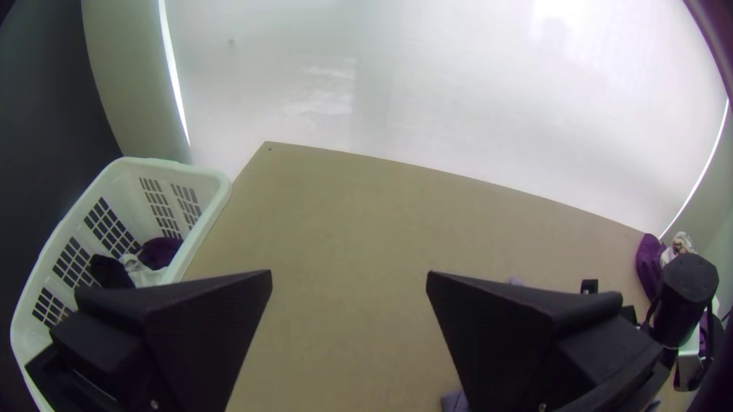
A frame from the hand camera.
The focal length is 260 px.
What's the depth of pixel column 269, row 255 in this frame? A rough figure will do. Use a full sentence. Pixel column 269, row 255 lies at roughly 33 cm from the camera.
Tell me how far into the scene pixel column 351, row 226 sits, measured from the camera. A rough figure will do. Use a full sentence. Looking through the camera, pixel column 351, row 226 is about 37 cm away.
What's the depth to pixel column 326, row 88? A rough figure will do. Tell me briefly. The depth at pixel column 326, row 88 is 52 cm.
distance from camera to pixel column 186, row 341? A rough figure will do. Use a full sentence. Pixel column 186, row 341 appears at a camera distance of 5 cm.
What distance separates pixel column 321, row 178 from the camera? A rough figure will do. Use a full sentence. The camera is separated from pixel column 321, row 178 by 43 cm.
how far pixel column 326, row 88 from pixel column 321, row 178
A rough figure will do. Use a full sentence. Between pixel column 326, row 88 and pixel column 321, row 178, the distance is 22 cm.
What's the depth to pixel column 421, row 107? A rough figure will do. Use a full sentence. The camera sees pixel column 421, row 107 at a depth of 50 cm.
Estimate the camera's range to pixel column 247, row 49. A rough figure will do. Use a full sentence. The distance between the lens and pixel column 247, row 49 is 48 cm.
